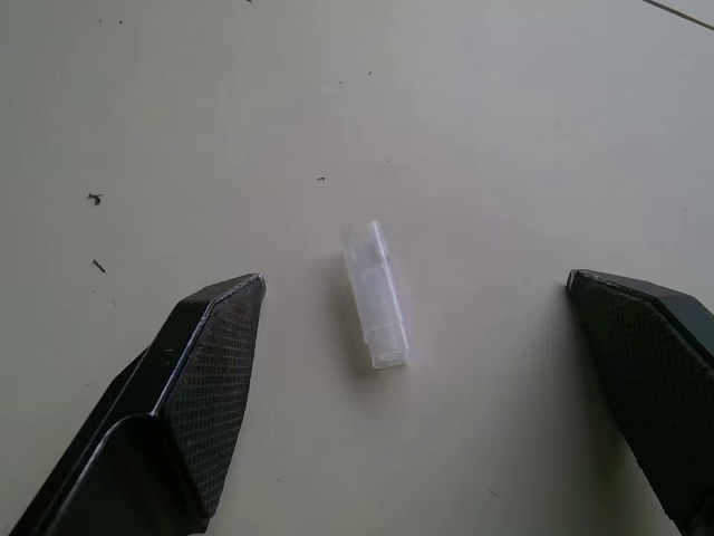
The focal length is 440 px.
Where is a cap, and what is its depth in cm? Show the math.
Location: (375, 293)
Edge pixels: (359, 229), (391, 367)
Apparent size = √((391 - 359)² + (367 - 229)²) = 142 px
True size ≈ 3.4 cm
Depth = focal length · true size / apparent size = 440 · 3.4 / 142 = 10.5 cm
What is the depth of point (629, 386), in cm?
7.8
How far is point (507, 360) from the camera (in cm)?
9.7
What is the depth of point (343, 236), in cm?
11.1
